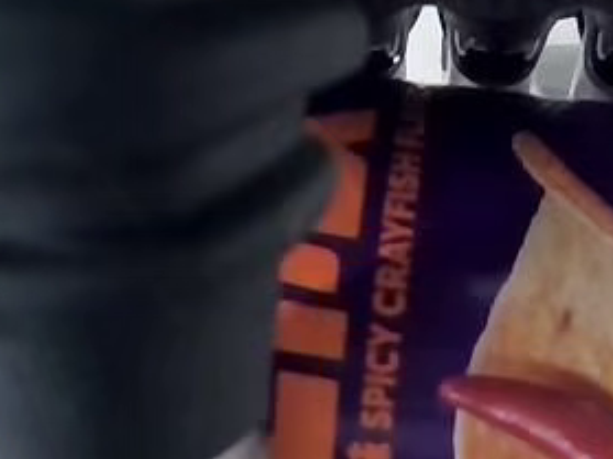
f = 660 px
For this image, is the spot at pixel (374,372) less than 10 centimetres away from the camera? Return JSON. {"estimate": true}
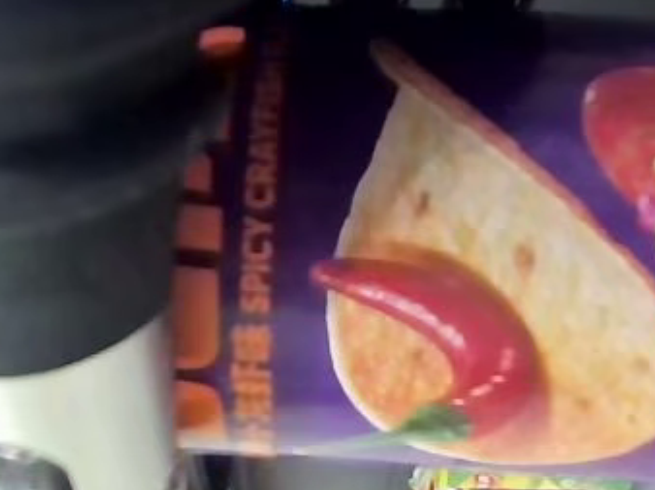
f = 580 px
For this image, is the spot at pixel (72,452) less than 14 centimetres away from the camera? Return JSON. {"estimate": true}
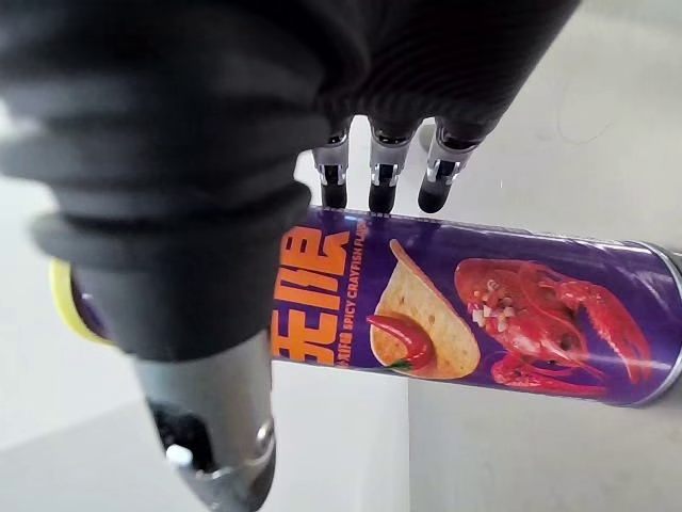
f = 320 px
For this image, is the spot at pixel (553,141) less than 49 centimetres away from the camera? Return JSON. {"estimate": true}
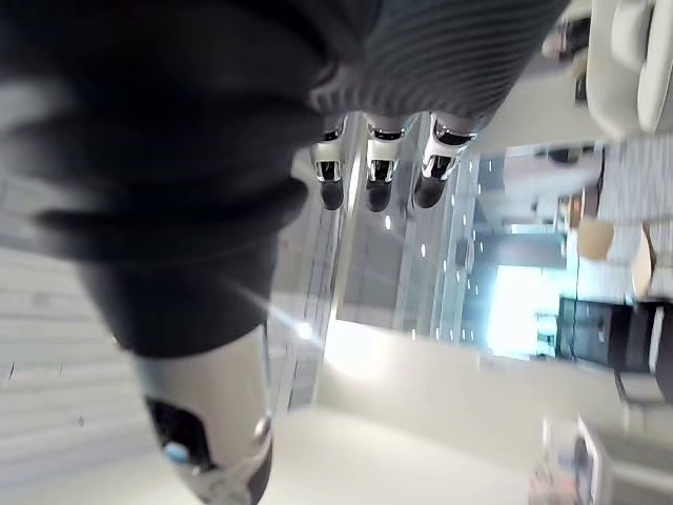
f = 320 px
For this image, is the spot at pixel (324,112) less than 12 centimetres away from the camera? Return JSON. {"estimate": true}
